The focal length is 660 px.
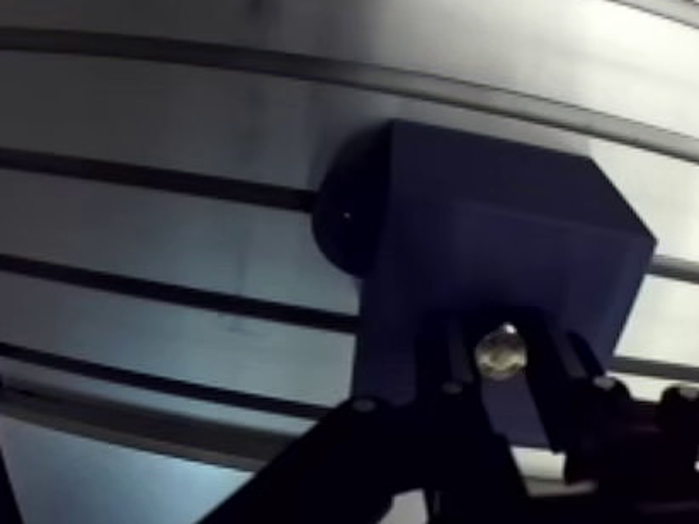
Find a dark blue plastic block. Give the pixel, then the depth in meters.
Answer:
(492,225), 0.164 meters

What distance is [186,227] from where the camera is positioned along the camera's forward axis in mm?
250

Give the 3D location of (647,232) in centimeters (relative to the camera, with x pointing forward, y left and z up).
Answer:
(16.5, -8.1, 0.8)

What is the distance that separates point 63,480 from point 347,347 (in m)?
0.175

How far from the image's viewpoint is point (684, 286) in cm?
24.7

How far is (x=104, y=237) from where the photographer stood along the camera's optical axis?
0.836ft

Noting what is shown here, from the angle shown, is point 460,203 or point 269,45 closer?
point 460,203

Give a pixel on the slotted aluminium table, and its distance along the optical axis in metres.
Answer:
[143, 121], 0.231 metres

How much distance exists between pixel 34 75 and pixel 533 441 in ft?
0.725

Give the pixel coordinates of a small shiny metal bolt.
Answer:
(497,351)

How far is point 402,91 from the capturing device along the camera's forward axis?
0.225m

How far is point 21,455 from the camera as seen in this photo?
0.302 m

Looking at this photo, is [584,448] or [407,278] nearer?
[584,448]

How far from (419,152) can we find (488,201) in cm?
3.6

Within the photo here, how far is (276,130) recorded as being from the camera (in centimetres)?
23.0

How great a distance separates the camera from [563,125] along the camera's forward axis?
0.227 m

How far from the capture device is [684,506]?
85mm

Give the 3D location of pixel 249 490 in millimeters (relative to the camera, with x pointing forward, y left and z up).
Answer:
(106, 17, -39)

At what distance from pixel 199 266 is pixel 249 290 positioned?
2.2 centimetres

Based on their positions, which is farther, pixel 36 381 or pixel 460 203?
pixel 36 381
